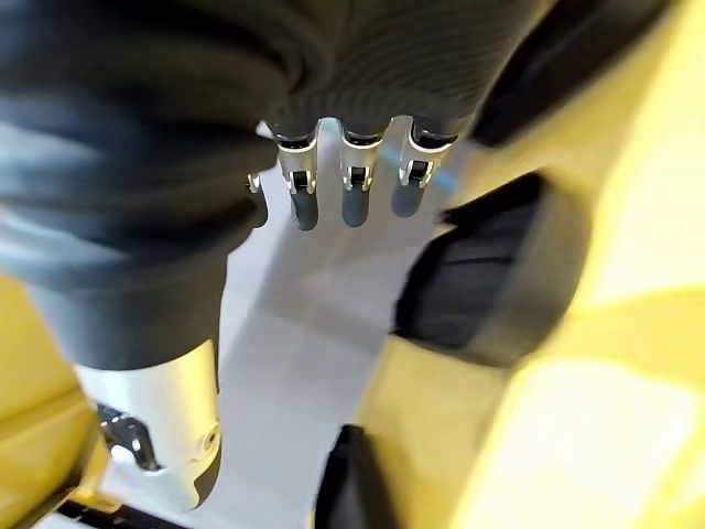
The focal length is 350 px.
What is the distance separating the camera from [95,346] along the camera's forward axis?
0.060 metres

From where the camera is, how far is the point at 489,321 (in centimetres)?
23.2

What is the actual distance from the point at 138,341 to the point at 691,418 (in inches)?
7.81

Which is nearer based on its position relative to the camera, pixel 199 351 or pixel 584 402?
pixel 199 351

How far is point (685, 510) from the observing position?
0.127 m

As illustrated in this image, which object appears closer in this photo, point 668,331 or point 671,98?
point 668,331

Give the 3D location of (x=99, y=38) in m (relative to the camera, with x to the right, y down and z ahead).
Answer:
(-0.025, -0.026, 0.037)

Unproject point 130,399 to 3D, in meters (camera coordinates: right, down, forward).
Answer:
(-0.040, 0.023, 0.067)

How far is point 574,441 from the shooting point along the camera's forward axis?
0.183 meters

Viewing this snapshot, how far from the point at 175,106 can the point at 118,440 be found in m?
0.066

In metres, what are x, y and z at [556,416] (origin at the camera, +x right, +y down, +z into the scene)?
(0.126, 0.077, 0.199)

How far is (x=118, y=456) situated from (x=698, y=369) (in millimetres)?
207

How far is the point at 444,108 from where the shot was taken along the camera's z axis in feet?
0.296

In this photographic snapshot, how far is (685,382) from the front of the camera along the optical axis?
0.144m

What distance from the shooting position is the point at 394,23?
0.063 metres

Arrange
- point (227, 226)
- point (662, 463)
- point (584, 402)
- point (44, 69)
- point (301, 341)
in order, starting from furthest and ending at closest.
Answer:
point (301, 341) > point (584, 402) > point (662, 463) > point (227, 226) > point (44, 69)

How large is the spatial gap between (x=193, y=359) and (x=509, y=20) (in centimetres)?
9.0

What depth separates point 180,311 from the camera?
62 mm

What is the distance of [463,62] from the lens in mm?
75

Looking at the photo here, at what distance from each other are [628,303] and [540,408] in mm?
78

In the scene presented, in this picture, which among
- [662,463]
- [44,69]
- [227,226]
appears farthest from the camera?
[662,463]

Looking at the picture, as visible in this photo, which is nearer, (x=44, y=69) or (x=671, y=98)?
(x=44, y=69)

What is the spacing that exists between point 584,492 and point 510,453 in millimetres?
56
